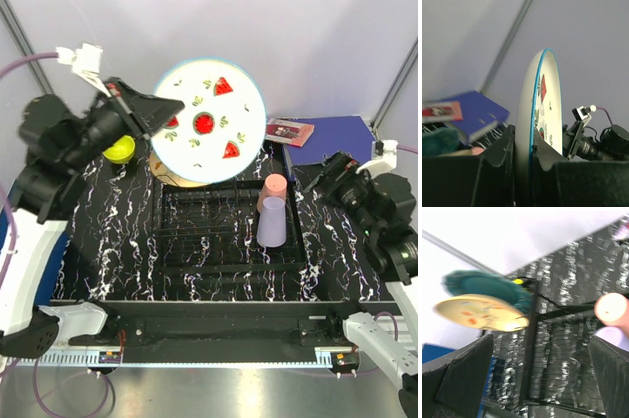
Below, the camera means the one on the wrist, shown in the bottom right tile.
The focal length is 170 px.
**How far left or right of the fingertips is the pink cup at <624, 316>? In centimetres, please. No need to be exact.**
16 centimetres to the right, roughly.

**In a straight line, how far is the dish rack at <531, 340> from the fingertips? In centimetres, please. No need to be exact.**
Distance is 18 centimetres.

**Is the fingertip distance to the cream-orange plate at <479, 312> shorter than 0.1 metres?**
no

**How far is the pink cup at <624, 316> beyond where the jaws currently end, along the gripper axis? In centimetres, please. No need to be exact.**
12 centimetres ahead.

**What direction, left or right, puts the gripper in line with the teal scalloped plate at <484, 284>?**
I'd say left.

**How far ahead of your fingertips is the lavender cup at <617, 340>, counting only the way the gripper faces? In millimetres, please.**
Looks like 80 millimetres.

